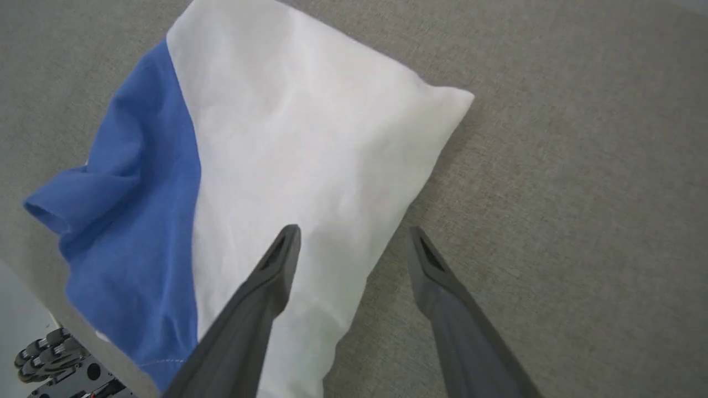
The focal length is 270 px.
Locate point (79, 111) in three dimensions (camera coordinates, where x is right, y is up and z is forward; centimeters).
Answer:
(-20.8, 6.7, 20.2)

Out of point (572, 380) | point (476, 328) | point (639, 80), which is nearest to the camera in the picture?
point (476, 328)

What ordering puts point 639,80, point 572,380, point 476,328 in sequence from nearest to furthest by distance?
point 476,328
point 572,380
point 639,80

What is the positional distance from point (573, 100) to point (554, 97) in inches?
0.50

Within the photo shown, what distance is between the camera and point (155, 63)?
0.17 m

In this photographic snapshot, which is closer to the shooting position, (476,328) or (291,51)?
(476,328)

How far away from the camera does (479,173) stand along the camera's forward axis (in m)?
0.16

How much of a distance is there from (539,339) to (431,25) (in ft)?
0.69

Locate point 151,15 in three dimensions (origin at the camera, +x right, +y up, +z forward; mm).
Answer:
(-163, 149, 215)

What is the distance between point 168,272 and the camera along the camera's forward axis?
154mm

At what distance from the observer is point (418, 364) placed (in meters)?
0.15

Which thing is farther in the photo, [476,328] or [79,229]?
[79,229]

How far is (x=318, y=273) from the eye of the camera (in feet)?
0.46

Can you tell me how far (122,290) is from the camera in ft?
0.49

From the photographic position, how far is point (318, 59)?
0.17 metres

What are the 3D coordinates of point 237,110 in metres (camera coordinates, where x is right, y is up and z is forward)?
(-0.072, 0.055, 0.172)

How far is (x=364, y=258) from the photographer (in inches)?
5.78

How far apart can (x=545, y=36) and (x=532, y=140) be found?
3.29 inches

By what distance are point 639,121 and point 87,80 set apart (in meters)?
0.40

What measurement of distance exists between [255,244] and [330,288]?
4.9cm

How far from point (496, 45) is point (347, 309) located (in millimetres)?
197

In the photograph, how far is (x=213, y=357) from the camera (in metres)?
0.06

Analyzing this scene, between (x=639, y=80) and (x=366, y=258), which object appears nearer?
(x=366, y=258)
